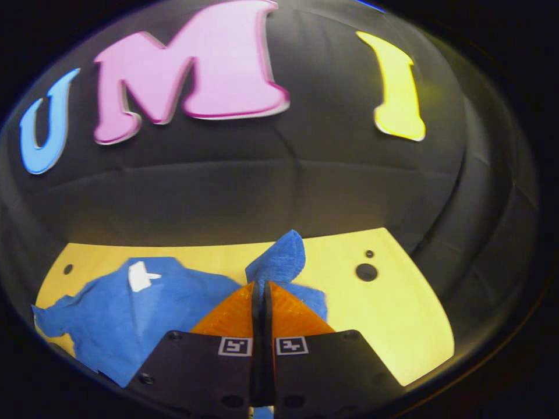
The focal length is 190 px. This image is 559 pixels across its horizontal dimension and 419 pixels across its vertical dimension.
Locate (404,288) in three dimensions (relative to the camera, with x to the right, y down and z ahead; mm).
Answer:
(277, 185, 300)

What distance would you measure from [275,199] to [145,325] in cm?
38.5

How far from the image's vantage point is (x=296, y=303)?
109 millimetres

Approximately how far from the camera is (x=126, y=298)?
25.7cm

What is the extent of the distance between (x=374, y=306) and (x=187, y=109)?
1.659 feet

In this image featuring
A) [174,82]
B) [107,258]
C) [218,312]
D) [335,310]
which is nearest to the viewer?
[218,312]

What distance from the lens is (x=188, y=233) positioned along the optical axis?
406 millimetres

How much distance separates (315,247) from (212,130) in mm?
358

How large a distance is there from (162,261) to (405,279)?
1.873 ft

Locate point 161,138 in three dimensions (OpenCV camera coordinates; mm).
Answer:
(-196, -141, 249)

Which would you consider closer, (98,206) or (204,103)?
(204,103)

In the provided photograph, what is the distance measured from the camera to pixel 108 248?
1.302 feet

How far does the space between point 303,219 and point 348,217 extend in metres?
0.118

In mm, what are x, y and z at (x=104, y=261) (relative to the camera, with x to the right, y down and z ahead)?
(-511, 175, 347)

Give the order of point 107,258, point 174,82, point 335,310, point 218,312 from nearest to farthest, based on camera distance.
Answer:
1. point 218,312
2. point 174,82
3. point 335,310
4. point 107,258

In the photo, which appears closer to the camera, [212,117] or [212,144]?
[212,117]

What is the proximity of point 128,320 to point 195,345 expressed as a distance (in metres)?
0.344

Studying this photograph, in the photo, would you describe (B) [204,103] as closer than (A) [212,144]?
Yes

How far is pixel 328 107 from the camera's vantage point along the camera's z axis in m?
0.254

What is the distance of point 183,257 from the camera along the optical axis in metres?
0.400

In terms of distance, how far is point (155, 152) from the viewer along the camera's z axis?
263 mm

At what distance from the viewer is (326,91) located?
234 mm

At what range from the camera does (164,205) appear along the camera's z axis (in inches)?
13.43
